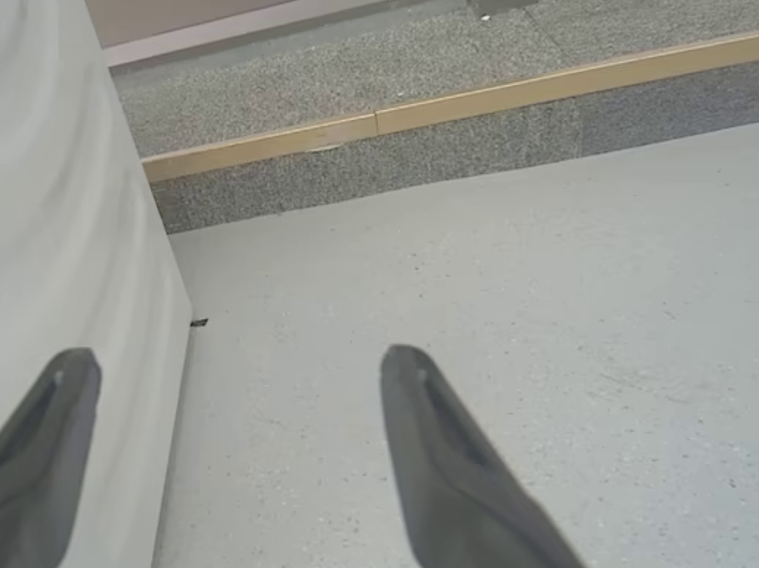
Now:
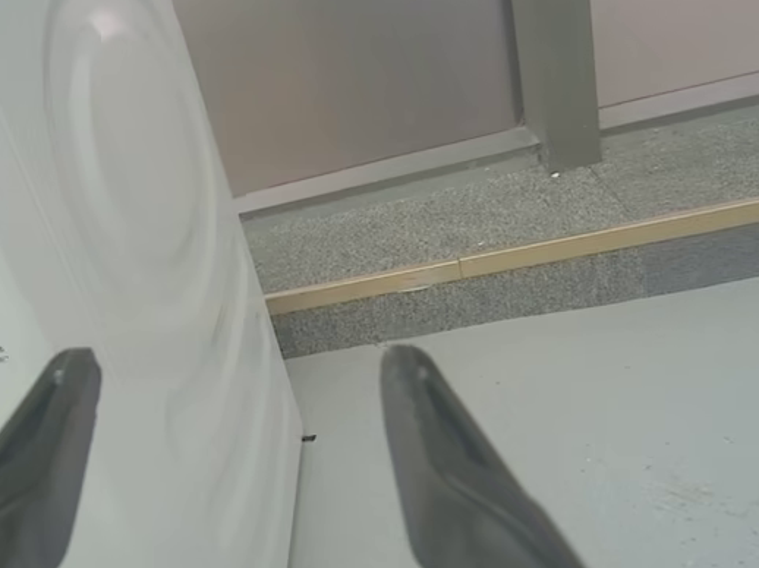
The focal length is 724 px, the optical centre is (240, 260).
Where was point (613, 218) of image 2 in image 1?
[549, 65]
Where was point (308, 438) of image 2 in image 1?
[198, 323]
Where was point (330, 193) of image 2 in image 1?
[231, 41]
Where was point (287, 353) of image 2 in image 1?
[175, 226]
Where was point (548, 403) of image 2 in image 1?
[470, 275]
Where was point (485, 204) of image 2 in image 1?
[406, 51]
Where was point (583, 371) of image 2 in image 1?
[510, 239]
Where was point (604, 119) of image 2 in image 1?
out of view
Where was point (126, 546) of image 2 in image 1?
out of view
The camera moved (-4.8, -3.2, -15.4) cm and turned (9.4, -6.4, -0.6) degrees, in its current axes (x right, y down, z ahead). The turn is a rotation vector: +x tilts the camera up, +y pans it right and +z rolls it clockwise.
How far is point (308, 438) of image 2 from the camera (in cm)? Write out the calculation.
In image 1: (198, 323)
Lens distortion: small
Corrected for the turn = (198, 323) rotated by (-9.4, 6.4, 0.6) degrees = (278, 446)
Parallax in x = 278 - 308 = -30 px
Pixels from centre = 278 - 240 = 38 px
Depth = (focal length · move right - pixels from centre · move ahead) / parallax = (724 · (-4.8) - 38 · (-15.4)) / (-30) = (-3475.2 - (-585.2)) / (-30) = -2890 / (-30) = 96.3 cm
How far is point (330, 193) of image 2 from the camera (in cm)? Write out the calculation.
In image 1: (231, 41)
Lens distortion: small
Corrected for the turn = (231, 41) rotated by (-9.4, 6.4, 0.6) degrees = (313, 165)
Parallax in y = 165 - 193 = -28 px
Pixels from centre = 165 - 260 = -95 px
Depth = (focal length · move down - pixels from centre · move ahead) / parallax = (724 · (-3.2) - (-95) · (-15.4)) / (-28) = (-2316.8 - 1463) / (-28) = -3779.8 / (-28) = 135.0 cm
